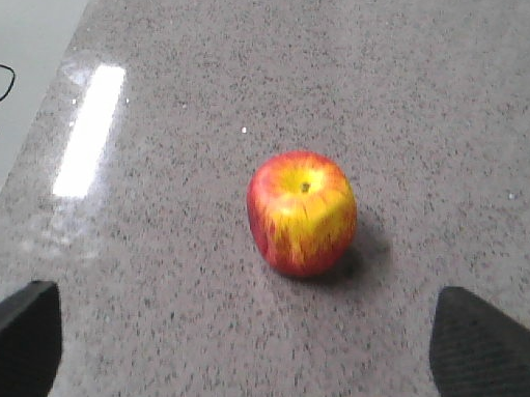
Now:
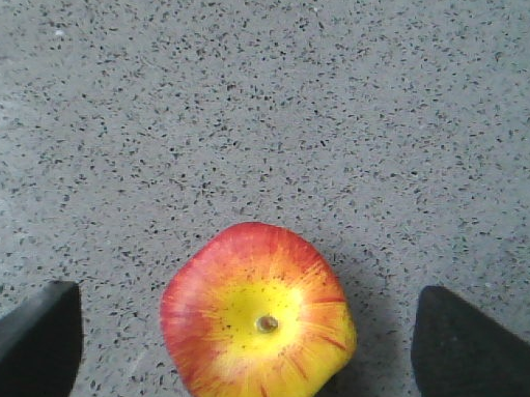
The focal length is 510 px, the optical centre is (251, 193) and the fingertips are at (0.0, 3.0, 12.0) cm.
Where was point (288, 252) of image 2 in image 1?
[315, 158]
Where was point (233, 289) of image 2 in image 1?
[287, 172]
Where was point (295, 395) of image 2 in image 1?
[321, 210]
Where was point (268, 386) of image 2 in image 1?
[306, 205]
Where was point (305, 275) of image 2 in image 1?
[324, 166]
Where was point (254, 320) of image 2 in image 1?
[298, 184]
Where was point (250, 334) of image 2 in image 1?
[296, 191]
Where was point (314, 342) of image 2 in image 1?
[330, 188]
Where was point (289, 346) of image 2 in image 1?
[317, 190]
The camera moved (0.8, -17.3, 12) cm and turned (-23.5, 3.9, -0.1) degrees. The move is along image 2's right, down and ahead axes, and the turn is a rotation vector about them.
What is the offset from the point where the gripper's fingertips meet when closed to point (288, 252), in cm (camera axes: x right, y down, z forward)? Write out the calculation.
Same point in image 1: (315, 158)
Lens distortion: small
With the camera's turn undone = (315, 158) rotated by (23.5, -3.9, 0.1) degrees = (285, -71)
Shift in y = -71 - 252 = -323 px
Pixels from centre = -71 - 193 = -264 px
Depth = (focal length * move down - pixels from centre * move ahead) / shift = (510 * (-17.3) - (-264) * 12) / (-323) = (-8823 - (-3168)) / (-323) = -5655 / (-323) = 17.5 cm
Right of the camera = (x - centre x) * depth / focal length = (288 - 251) * 17.5 / 510 = 1.3 cm
Down from the camera = (y - centre y) * depth / focal length = (252 - 193) * 17.5 / 510 = 2.0 cm
From the fingertips = (right, down, depth) - fingertips = (1.3, 2.0, 17.5) - (0.0, 3.0, 12.0) = (1.3, -1.0, 5.5) cm
Between the fingers? no
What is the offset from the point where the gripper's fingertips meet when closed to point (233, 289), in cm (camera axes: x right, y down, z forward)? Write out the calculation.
Same point in image 1: (287, 172)
Lens distortion: small
With the camera's turn undone = (287, 172) rotated by (23.5, -3.9, 0.1) degrees = (254, -54)
Shift in y = -54 - 289 = -343 px
Pixels from centre = -54 - 193 = -247 px
Depth = (focal length * move down - pixels from centre * move ahead) / shift = (510 * (-17.3) - (-247) * 12) / (-343) = (-8823 - (-2964)) / (-343) = -5859 / (-343) = 17.1 cm
Right of the camera = (x - centre x) * depth / focal length = (233 - 251) * 17.1 / 510 = -0.6 cm
Down from the camera = (y - centre y) * depth / focal length = (289 - 193) * 17.1 / 510 = 3.2 cm
From the fingertips = (right, down, depth) - fingertips = (-0.6, 3.2, 17.1) - (0.0, 3.0, 12.0) = (-0.6, 0.2, 5.1) cm
Between the fingers? no
